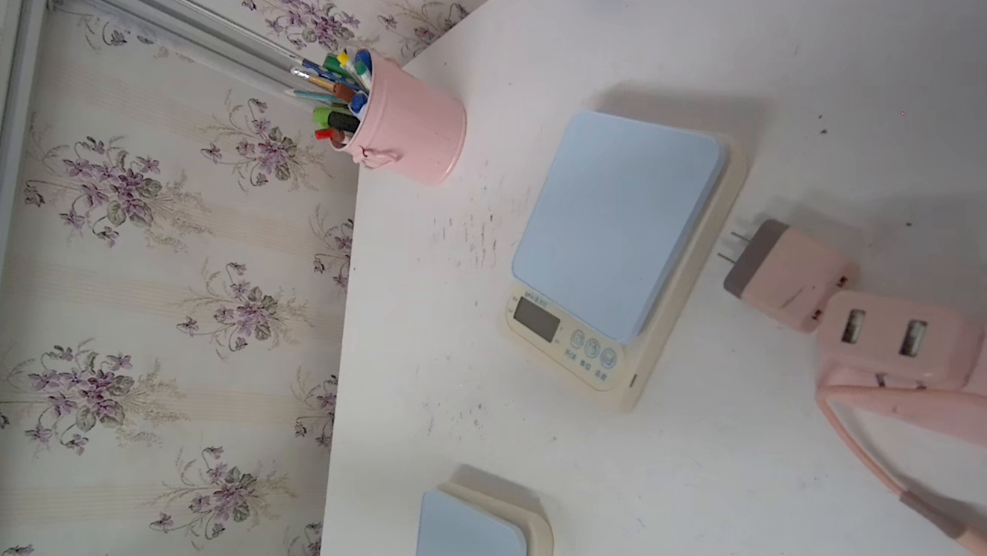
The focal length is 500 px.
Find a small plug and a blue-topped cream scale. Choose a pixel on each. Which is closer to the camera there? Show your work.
Small plug: pixel (786, 275), depth ≈ 25.7 cm
Blue-topped cream scale: pixel (642, 185), depth ≈ 32.0 cm
Compare the depths: 25.7 < 32.0
Closer to the camera: small plug
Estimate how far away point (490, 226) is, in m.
0.480
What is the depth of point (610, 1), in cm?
40.0
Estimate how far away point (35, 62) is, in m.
0.528
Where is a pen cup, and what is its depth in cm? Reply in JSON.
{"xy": [409, 139], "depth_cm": 49.9}
